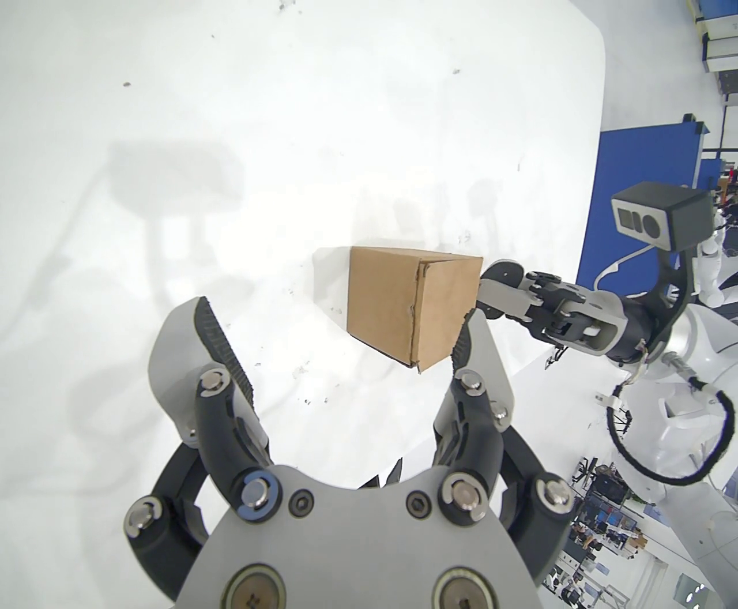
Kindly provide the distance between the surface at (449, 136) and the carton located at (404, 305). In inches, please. 8.0 in.
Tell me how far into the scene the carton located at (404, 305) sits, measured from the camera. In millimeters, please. 199 mm.
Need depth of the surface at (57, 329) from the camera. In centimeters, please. 14.7 cm.
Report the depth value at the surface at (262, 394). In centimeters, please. 23.3 cm.
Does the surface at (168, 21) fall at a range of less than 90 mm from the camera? No.
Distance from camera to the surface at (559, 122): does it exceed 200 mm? Yes.
